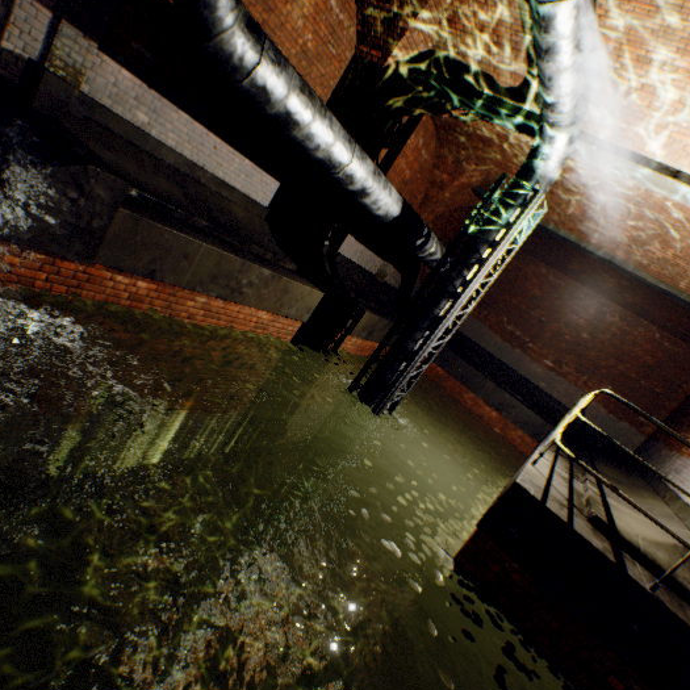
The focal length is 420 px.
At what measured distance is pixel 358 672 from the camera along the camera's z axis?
16.9 ft

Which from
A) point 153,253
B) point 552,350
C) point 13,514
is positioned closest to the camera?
point 153,253

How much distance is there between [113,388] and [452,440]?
1162 centimetres

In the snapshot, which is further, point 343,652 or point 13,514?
point 343,652

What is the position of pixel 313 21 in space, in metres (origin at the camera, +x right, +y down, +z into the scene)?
(-0.55, -5.45, 7.48)

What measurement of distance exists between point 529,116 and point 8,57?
24.0 ft

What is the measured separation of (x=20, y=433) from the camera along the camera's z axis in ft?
17.4

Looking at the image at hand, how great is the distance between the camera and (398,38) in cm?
764

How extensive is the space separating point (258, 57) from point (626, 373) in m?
15.1

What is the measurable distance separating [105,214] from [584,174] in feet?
28.7

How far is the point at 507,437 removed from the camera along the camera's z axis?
13.9 m

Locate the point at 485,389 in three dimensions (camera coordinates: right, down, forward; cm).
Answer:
(476, 156, 1436)

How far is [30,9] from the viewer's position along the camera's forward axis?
486 centimetres

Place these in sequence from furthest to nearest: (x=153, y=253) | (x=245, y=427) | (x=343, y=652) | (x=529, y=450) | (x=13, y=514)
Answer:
(x=529, y=450) > (x=245, y=427) > (x=343, y=652) > (x=13, y=514) > (x=153, y=253)

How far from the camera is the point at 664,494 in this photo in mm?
8153

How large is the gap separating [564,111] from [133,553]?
922cm

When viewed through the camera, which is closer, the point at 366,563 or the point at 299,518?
the point at 299,518

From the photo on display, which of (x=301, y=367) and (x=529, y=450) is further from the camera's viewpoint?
(x=529, y=450)

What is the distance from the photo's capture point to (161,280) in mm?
5436

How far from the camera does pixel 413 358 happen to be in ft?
24.4

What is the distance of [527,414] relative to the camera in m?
13.7

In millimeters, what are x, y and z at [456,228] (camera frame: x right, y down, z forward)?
(4194, -4362, 16315)

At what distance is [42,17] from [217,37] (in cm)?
266
